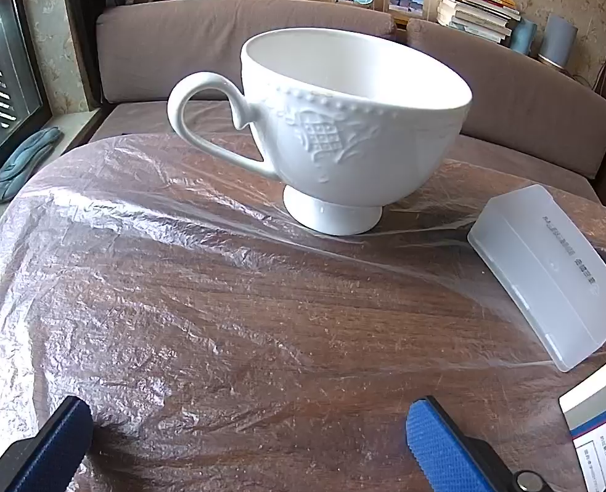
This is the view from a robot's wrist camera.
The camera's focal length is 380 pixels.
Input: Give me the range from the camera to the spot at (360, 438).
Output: 10.5cm from the camera.
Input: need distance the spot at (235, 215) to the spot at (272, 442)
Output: About 9.8cm apart.
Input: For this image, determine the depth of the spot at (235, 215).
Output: It's 16.4cm away.
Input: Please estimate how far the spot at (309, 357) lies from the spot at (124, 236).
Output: The distance is about 9.3cm.
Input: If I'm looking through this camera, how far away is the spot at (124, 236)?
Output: The spot at (124, 236) sits about 14.9cm away.
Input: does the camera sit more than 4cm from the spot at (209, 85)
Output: Yes
